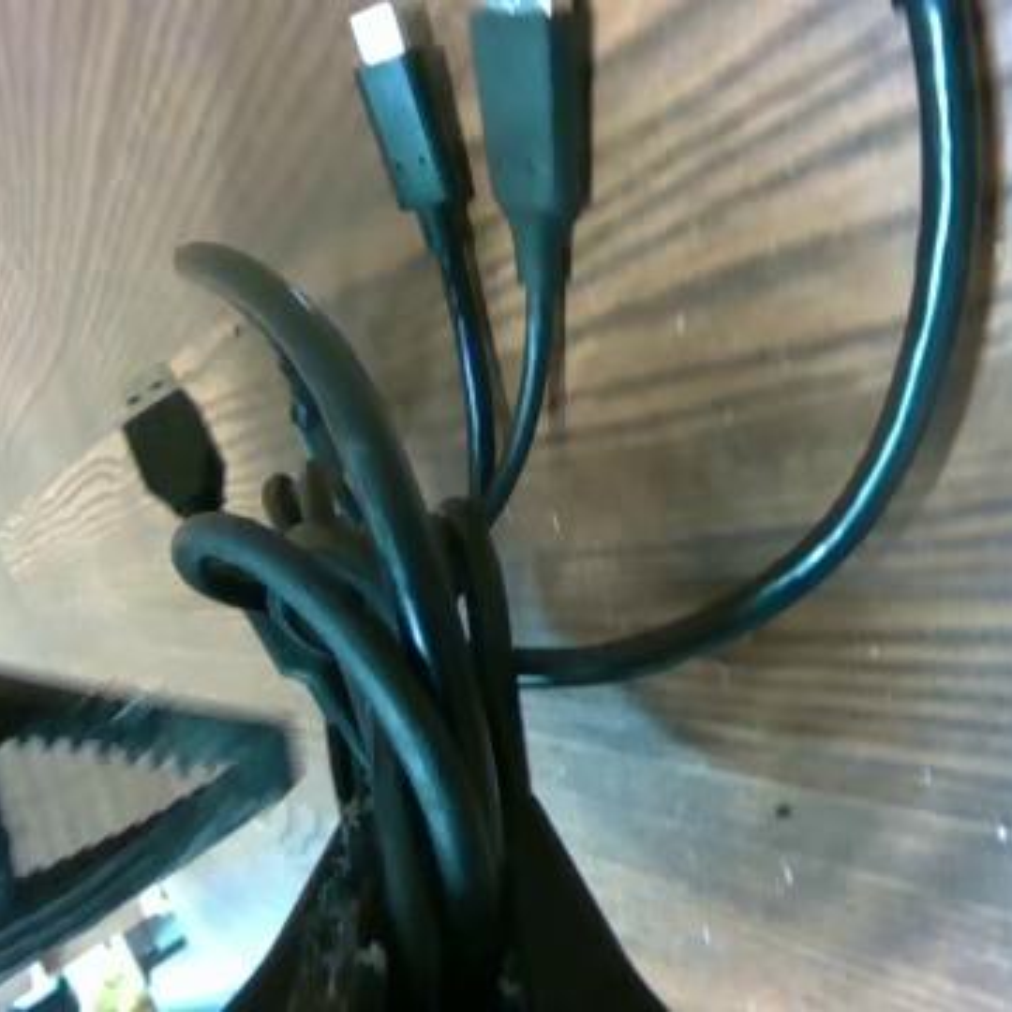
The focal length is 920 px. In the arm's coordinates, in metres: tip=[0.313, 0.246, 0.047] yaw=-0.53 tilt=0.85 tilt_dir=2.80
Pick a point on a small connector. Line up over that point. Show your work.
Small connector: pixel (394, 74)
Going straight down, the gripper lands at: (769, 617)
Gap right in the picture ≈ -0.074 m
Gap up in the picture ≈ 0.061 m
Picture right, in the arm's axes = (cos(yaw), sin(yaw)) = (cos(-0.53), sin(-0.53)) = (0.863, -0.506)
Picture up, in the arm's axes = (-sin(yaw), cos(yaw)) = (0.506, 0.863)
Move = gap right · picture right + gap up · picture up = -0.074 · (0.863, -0.506) + 0.061 · (0.506, 0.863) = (-0.033, 0.090) m
Goal = tip + move = (0.313, 0.246) + (-0.033, 0.090) = (0.280, 0.336) m
Distance to move = √((-0.033)² + 0.090²) = 0.096 m
Lined up to begin with (within 0.02 m)? 0.096 ≥ 0.02, so no
